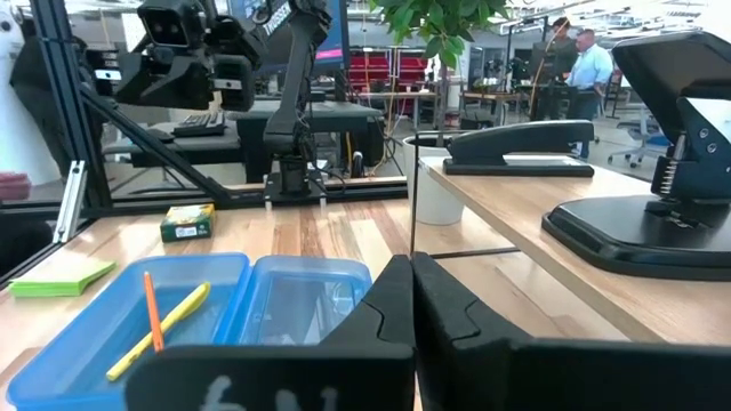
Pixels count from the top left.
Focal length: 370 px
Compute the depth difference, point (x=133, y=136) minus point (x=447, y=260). Approximately 17.2 centimeters
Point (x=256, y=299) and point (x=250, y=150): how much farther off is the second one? Approximately 80.0 centimeters
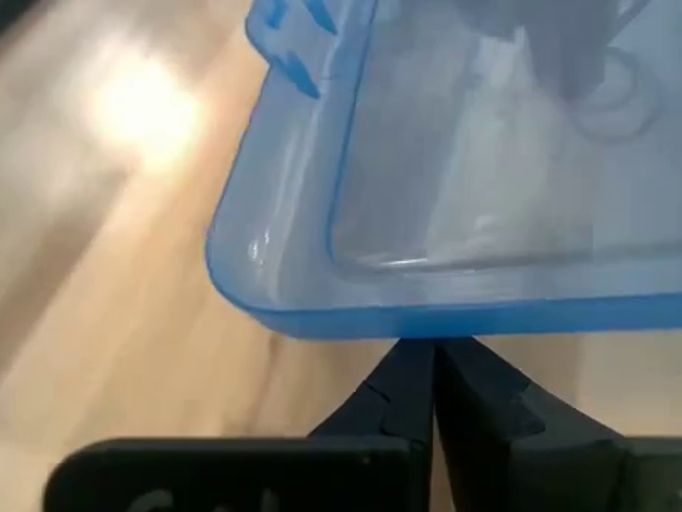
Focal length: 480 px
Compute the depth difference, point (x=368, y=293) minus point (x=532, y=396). Approximately 6.4 centimeters
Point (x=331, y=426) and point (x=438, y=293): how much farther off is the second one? Approximately 6.3 centimeters
